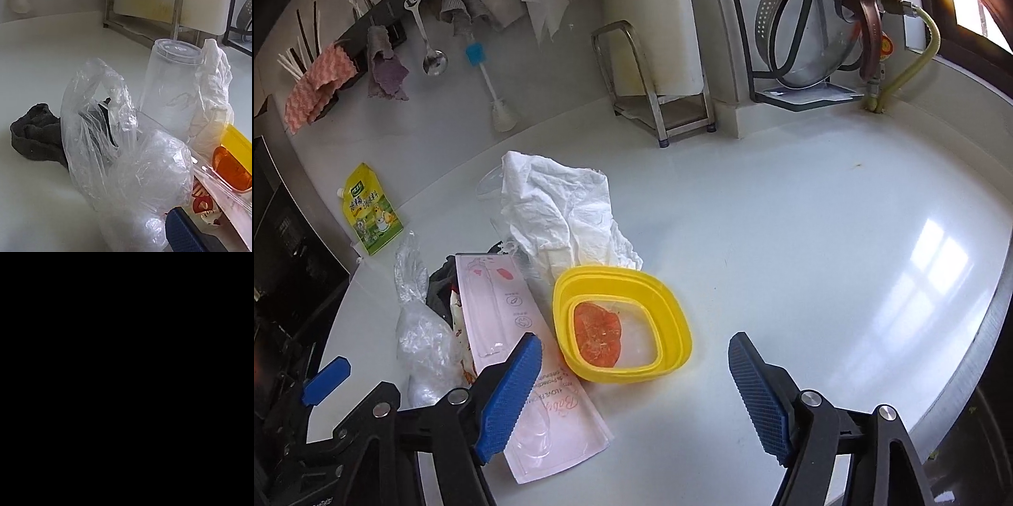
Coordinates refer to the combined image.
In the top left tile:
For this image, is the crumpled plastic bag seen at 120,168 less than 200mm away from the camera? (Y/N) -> Y.
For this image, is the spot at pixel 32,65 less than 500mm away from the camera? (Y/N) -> Y.
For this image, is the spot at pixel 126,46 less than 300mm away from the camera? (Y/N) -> N.
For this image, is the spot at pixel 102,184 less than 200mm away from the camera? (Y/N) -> Y.
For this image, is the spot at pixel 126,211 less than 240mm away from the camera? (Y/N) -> Y.
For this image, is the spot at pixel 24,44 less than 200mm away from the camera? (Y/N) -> N.
